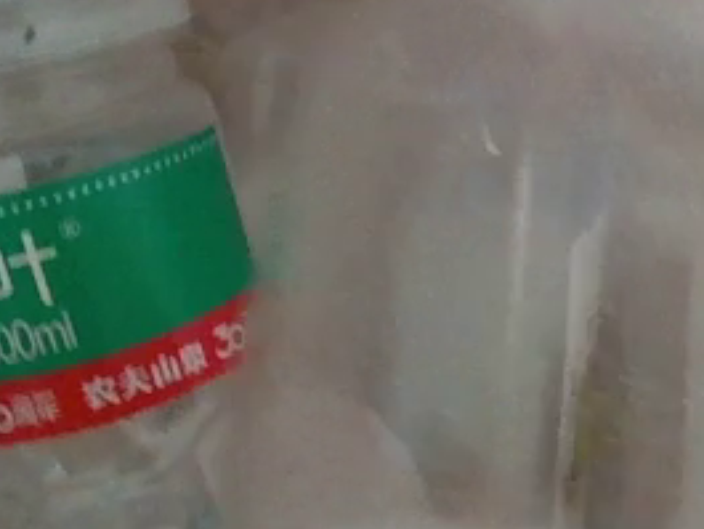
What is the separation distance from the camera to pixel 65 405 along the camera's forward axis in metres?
0.123

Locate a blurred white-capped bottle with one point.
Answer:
(601, 243)

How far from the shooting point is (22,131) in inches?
4.76

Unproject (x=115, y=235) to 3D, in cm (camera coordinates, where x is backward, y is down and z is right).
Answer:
(-12.3, -0.3, -2.6)

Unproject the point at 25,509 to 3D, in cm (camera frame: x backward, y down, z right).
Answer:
(-12.5, 2.7, -3.6)

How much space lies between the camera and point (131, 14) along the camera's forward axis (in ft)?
0.411

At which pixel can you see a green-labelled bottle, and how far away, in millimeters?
(33,243), 120 millimeters

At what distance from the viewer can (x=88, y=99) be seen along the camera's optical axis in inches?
4.85

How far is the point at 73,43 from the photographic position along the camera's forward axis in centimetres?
12.2

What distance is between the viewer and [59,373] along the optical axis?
0.401ft

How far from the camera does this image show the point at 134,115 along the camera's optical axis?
0.413 feet

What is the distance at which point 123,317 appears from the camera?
12.3cm
